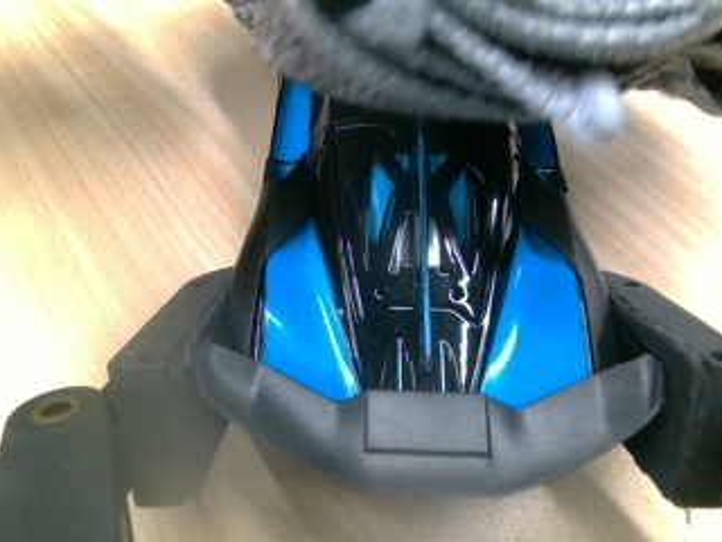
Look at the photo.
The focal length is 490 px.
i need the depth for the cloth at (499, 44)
6.8 cm
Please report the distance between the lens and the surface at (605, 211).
12.5 cm
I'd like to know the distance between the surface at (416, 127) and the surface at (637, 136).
9.0 cm
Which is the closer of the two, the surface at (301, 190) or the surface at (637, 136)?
The surface at (301, 190)
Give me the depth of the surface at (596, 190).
12.9 cm
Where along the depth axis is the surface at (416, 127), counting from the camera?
8.3 cm
